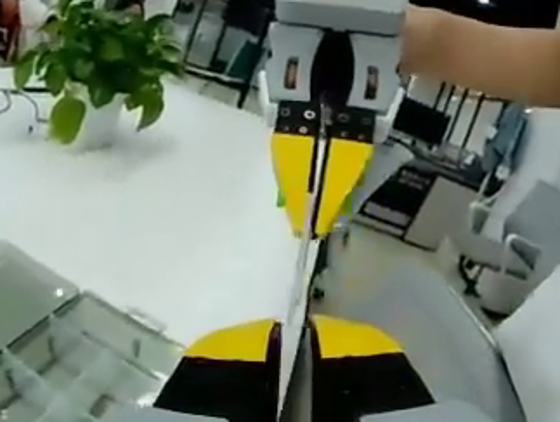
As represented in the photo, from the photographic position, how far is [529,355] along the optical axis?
16.4 centimetres

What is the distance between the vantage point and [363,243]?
109.70 inches

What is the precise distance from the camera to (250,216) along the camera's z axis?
0.676 metres

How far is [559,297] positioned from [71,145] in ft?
2.460

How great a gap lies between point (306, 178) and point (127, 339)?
22.3 cm

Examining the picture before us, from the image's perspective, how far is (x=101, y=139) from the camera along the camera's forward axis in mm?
676

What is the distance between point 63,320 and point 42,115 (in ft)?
2.163

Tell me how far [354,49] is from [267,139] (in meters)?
1.194

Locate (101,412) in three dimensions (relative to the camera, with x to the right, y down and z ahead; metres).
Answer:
(-0.136, 0.160, 0.227)

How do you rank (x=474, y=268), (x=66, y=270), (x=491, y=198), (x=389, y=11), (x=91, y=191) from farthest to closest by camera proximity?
(x=491, y=198) > (x=474, y=268) > (x=91, y=191) > (x=66, y=270) > (x=389, y=11)

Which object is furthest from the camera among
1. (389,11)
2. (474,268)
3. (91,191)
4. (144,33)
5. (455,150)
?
(455,150)

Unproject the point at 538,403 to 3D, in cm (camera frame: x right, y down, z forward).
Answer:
(12.6, 10.4, 13.1)

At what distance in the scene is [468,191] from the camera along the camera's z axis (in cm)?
278.9

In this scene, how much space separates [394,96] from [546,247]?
2.148 metres

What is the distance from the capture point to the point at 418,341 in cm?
27.2

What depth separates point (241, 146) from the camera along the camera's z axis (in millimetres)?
1136

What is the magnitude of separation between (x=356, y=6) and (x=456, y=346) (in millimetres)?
245

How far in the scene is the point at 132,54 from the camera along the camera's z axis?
0.587 metres

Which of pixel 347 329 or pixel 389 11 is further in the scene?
pixel 389 11

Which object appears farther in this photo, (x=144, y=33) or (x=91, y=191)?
(x=144, y=33)

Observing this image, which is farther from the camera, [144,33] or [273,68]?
[144,33]

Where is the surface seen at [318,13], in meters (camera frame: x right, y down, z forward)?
(0.022, -0.113, 0.187)

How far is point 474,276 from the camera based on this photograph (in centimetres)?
225.0
